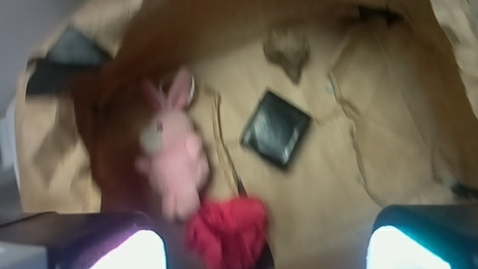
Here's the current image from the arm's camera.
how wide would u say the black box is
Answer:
1.6 inches
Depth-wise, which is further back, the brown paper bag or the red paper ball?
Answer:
The brown paper bag
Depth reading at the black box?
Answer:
8.3 inches
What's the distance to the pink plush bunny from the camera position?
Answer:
7.7 inches
